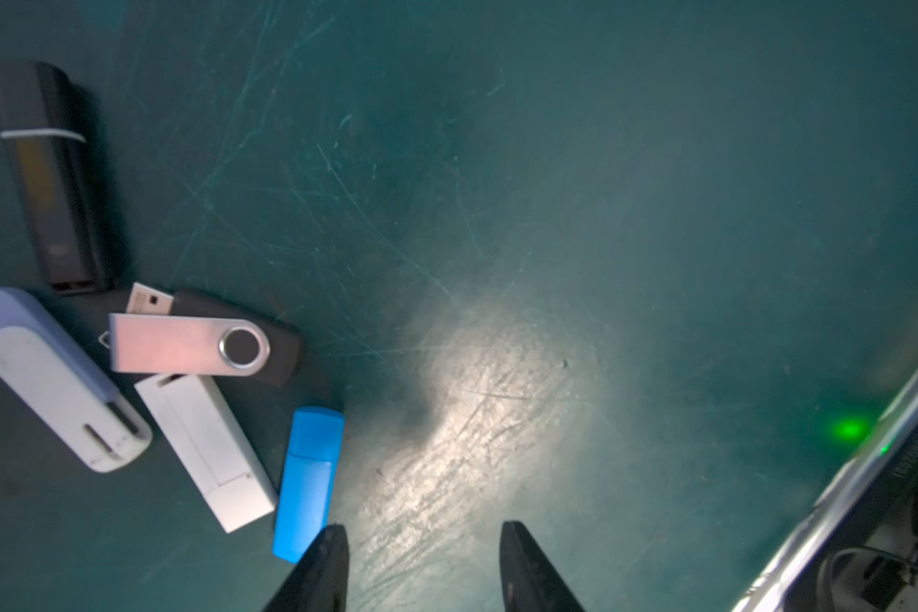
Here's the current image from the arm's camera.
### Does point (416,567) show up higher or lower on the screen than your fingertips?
Lower.

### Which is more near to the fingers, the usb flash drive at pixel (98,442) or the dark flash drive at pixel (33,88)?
The usb flash drive.

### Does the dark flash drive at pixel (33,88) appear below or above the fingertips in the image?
Above.

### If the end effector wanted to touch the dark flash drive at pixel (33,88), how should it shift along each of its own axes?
Left 4.1 inches / up 3.9 inches / forward 1.8 inches.

